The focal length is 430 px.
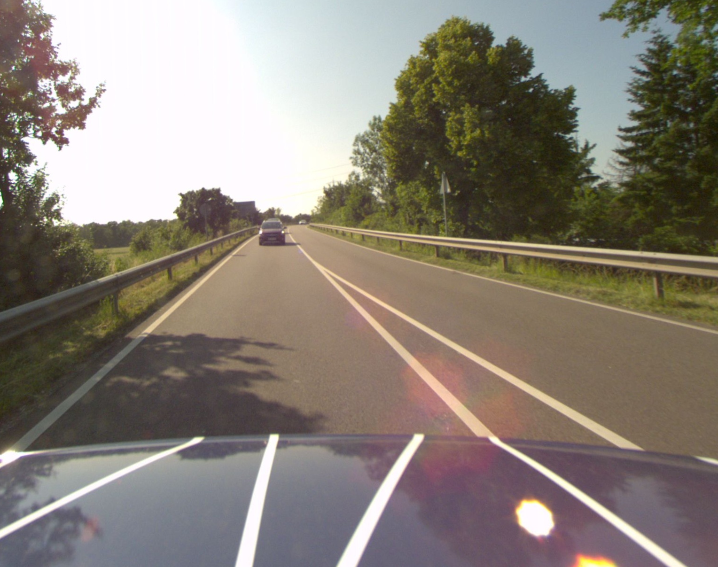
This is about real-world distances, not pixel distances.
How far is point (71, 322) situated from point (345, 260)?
1186 cm

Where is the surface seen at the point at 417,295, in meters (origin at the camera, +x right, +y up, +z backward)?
(1.14, -0.21, -9.39)

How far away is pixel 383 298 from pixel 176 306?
420 centimetres

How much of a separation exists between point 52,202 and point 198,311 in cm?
460

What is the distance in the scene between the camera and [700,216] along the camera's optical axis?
35.0m

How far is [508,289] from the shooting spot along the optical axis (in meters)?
10.2

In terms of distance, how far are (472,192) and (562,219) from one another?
3614 millimetres

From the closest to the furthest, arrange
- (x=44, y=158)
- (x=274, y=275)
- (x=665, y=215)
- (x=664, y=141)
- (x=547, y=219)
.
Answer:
1. (x=44, y=158)
2. (x=274, y=275)
3. (x=547, y=219)
4. (x=664, y=141)
5. (x=665, y=215)

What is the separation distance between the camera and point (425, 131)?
62.6 feet

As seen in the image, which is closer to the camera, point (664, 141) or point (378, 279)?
point (378, 279)

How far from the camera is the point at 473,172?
16211 millimetres

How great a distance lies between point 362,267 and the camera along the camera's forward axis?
1414 cm

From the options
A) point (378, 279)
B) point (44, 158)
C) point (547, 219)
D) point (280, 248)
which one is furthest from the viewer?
point (280, 248)

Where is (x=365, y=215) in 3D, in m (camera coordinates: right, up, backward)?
(0.41, 6.27, -39.65)

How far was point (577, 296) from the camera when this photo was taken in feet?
29.2

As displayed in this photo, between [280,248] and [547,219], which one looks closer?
[547,219]

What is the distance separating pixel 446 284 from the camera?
10.9m

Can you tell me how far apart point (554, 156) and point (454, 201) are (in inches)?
157

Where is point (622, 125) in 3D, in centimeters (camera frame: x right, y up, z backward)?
(1947, 1217, -3543)

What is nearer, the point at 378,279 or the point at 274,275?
the point at 378,279

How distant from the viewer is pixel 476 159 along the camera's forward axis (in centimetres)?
1621

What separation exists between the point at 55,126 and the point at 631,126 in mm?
39431

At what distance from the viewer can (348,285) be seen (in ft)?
35.0
